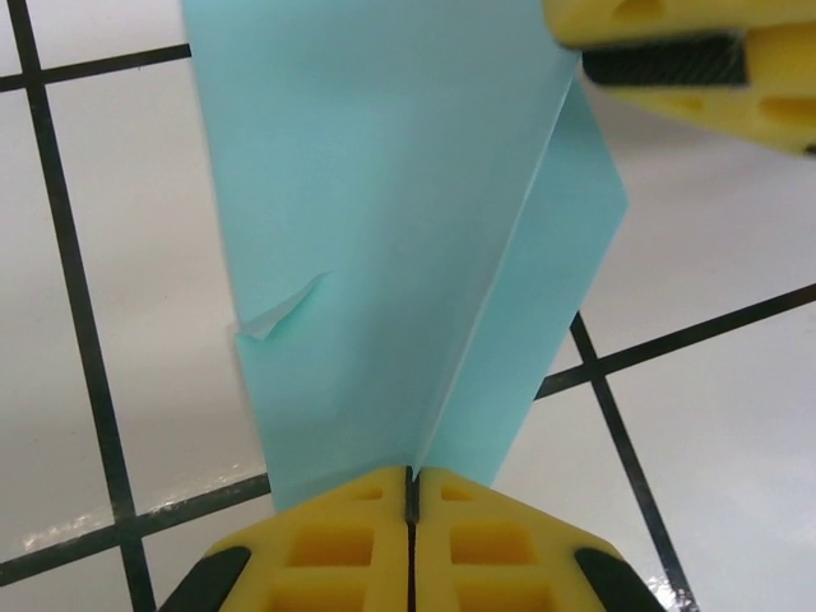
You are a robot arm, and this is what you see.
what in-plane offset gets the end effector aligned with the paper at 383,228 in the wrist cam view
(a) left by 0.7 cm; up by 3.8 cm (b) left by 0.7 cm; down by 3.8 cm
(a) left by 0.7 cm; up by 3.8 cm
